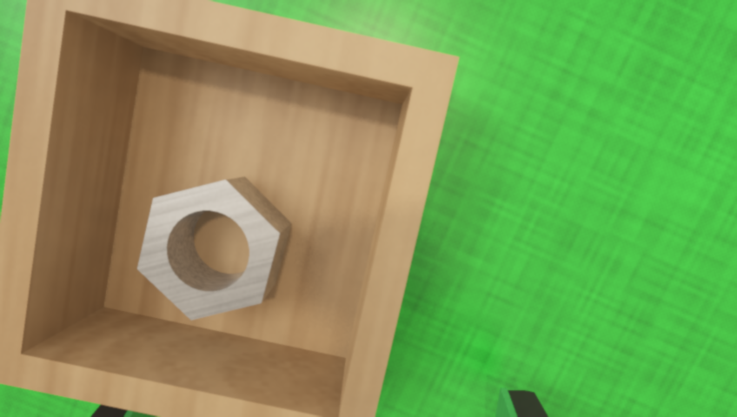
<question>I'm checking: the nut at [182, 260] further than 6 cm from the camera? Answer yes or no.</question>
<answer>Yes.</answer>
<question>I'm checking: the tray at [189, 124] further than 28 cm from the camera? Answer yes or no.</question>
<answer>No.</answer>
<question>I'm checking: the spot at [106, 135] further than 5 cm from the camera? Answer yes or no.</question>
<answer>Yes.</answer>
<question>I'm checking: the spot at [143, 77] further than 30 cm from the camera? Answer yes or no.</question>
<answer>No.</answer>
